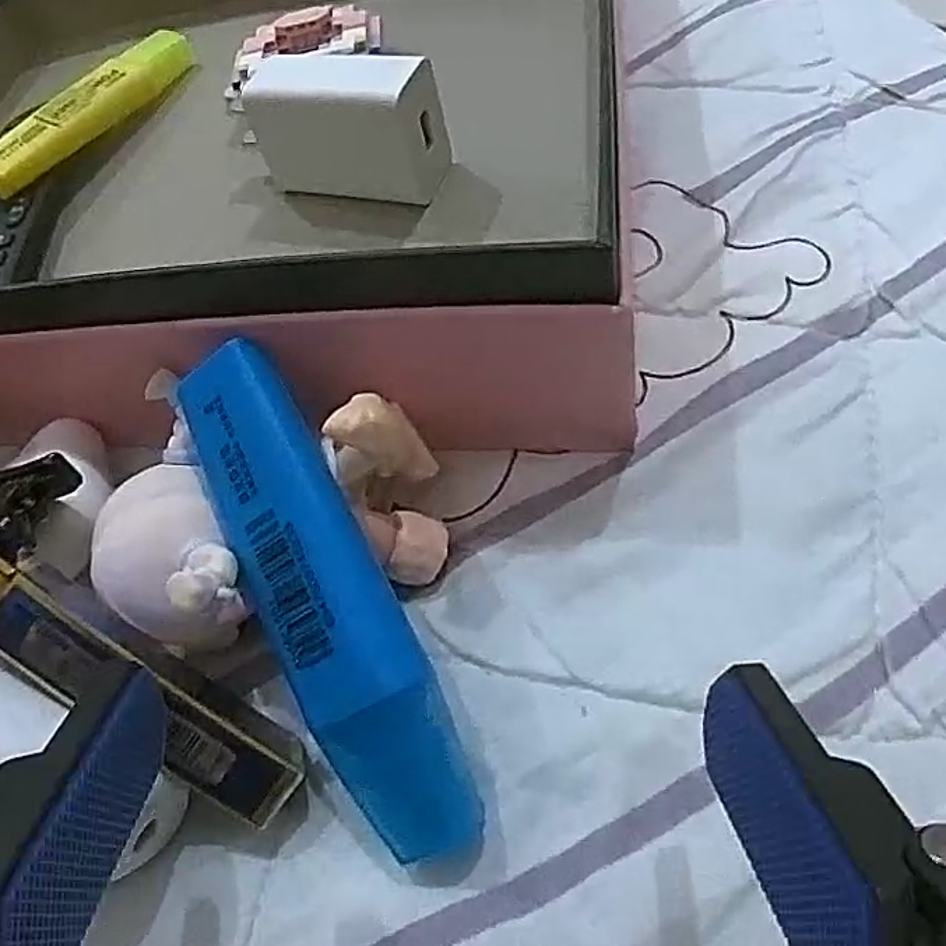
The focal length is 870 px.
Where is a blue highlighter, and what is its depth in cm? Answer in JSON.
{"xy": [329, 587], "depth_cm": 14.9}
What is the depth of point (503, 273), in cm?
14.9
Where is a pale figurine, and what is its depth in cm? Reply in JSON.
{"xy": [168, 544], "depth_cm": 16.2}
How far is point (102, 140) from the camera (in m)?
0.297
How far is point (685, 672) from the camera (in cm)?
15.6
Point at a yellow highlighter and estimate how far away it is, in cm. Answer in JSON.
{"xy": [84, 111], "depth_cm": 27.4}
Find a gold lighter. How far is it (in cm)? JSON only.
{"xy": [222, 746], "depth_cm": 14.7}
